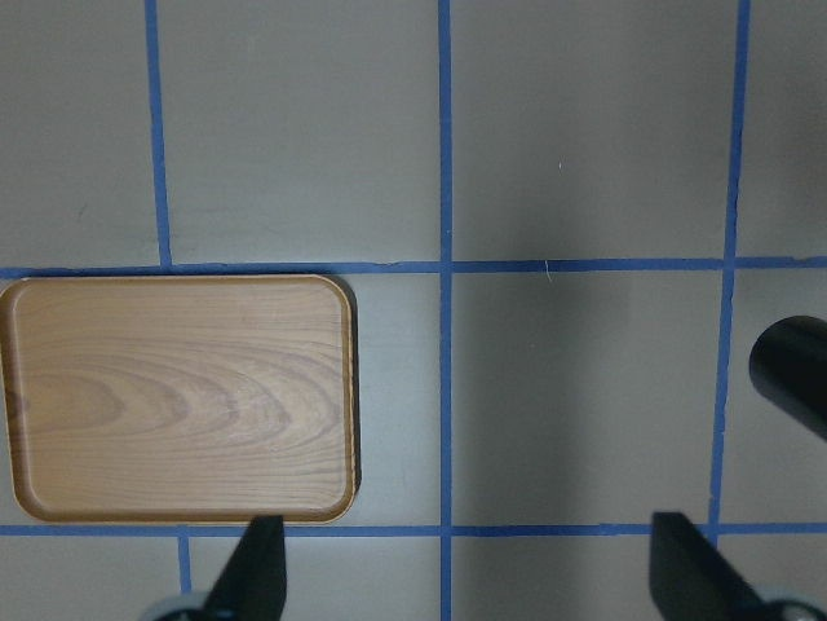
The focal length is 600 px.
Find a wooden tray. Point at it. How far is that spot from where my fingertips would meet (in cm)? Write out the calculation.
Where the fingertips would meet: pixel (463, 527), depth: about 16.0 cm
Wooden tray: pixel (171, 397), depth: about 53.4 cm
Forward = object depth - fingertip depth = 53.4 - 16.0 = 37.4 cm
Right of the fingertips: about -23.3 cm
Down from the fingertips: about 2.0 cm
Straight-line distance = sqrt(forward^2 + right^2 + down^2) = sqrt(37.4^2 + (-23.3)^2 + 2.0^2) = 44.1 cm
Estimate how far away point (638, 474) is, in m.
0.539
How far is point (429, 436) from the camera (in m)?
0.538
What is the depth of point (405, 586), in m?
0.556
